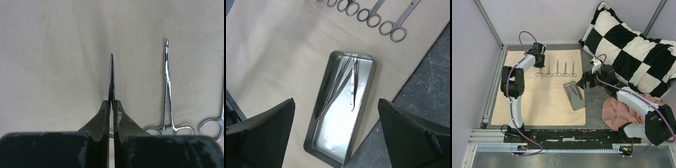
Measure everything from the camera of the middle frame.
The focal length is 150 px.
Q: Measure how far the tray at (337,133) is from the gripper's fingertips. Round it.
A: The separation between the fingertips and the tray at (337,133) measures 16 cm.
